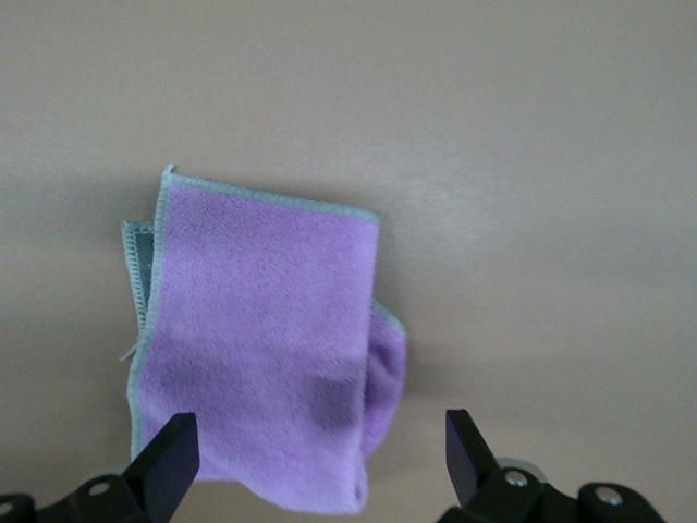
offset to the towel at (261, 333), gripper frame: left: 3.1 centimetres, up: 2.2 centimetres, forward: 3.9 centimetres
